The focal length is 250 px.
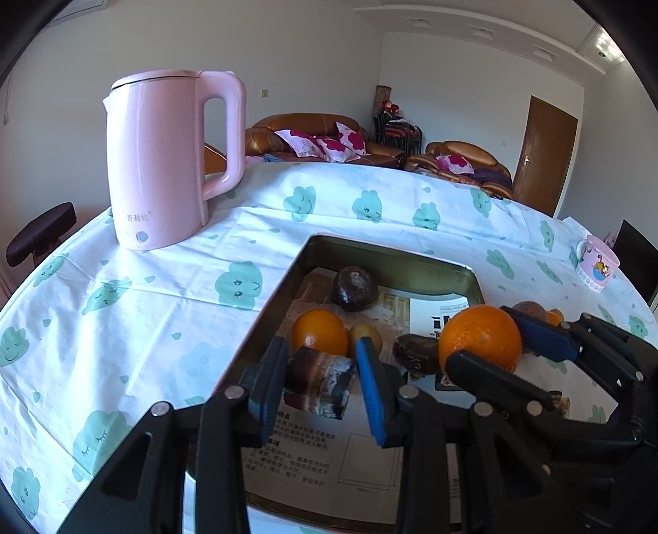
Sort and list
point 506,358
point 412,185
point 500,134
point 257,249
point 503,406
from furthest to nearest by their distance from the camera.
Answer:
point 500,134, point 412,185, point 257,249, point 506,358, point 503,406

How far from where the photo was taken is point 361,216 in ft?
1.14

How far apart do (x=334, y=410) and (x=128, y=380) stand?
0.15 m

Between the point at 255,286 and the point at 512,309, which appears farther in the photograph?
the point at 255,286

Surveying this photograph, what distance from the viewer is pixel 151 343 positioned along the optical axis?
6.24 inches

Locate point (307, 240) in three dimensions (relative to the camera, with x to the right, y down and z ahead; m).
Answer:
(-0.011, -0.032, 0.201)

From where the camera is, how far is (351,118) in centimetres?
321.3

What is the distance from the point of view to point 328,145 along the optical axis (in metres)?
2.24

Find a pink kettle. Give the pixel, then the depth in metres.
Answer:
(164, 158), 0.218 metres

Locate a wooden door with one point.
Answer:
(547, 158)

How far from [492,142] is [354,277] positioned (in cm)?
427.5

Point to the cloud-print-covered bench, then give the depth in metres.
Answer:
(123, 287), 0.200 metres

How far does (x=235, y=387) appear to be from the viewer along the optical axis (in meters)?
0.08

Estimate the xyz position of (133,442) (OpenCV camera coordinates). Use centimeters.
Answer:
(-5.5, 4.7, 4.6)

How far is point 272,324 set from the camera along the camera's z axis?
164 millimetres

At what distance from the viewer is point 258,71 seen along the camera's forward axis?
5.940ft

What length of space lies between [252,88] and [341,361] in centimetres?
272.3

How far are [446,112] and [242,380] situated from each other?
447.8 cm

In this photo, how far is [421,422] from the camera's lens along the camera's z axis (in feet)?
0.20

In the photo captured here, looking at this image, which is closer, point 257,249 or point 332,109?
point 257,249
